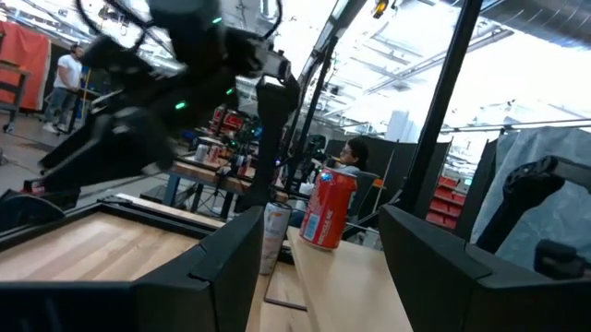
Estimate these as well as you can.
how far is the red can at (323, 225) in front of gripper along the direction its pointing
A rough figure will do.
30 centimetres from the fingertips.

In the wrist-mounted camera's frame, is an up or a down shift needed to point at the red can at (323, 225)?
Down, in the camera frame.

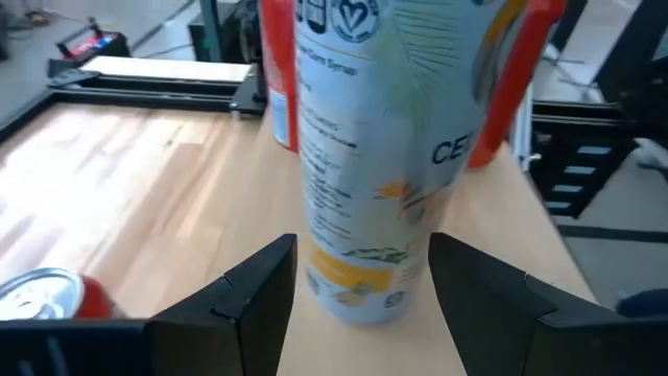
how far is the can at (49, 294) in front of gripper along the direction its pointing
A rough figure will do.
6 centimetres from the fingertips.

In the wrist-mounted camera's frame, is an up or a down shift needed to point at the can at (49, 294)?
Down, in the camera frame.

